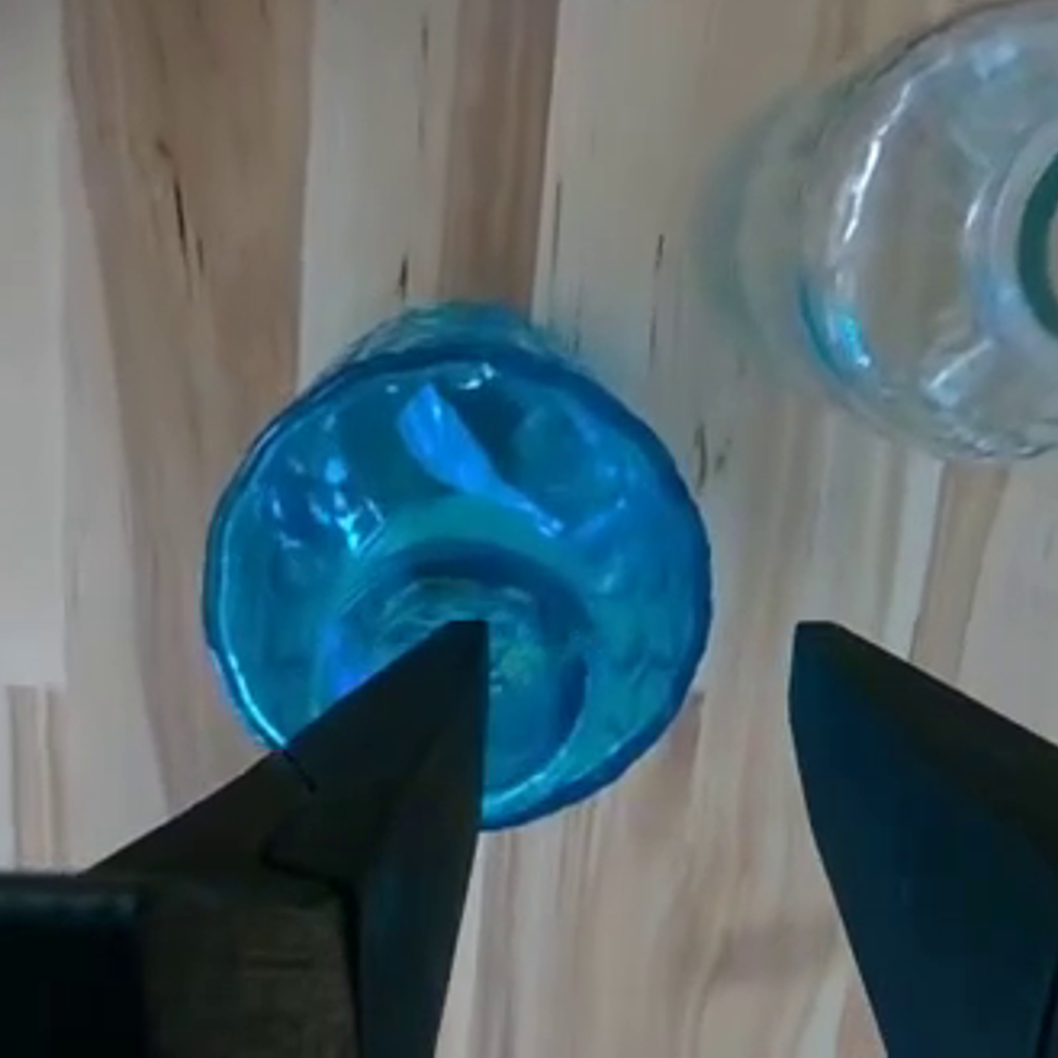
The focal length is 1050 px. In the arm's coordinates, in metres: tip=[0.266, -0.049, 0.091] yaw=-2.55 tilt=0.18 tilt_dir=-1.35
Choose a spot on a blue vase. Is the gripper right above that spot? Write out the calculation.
Blue vase: at (458, 490)
Spot straight below the gripper: (635, 621)
Error right in the picture ≈ -0.020 m
Error up in the picture ≈ 0.016 m
Picture right, in the arm's axes = (cos(yaw), sin(yaw)) = (cos(-2.55), sin(-2.55)) = (-0.830, -0.558)
Picture up, in the arm's axes = (-sin(yaw), cos(yaw)) = (0.558, -0.830)
Move = error right × picture right + error up × picture up = -0.020 × (-0.830, -0.558) + 0.016 × (0.558, -0.830) = (0.026, -0.002) m
New position = tip + move = (0.266, -0.049) + (0.026, -0.002) = (0.292, -0.051) m
Length of the move = √(0.026² + (-0.002)²) = 0.026 m
Lined up (within 0.02 m)? 0.026 ≥ 0.02, so no
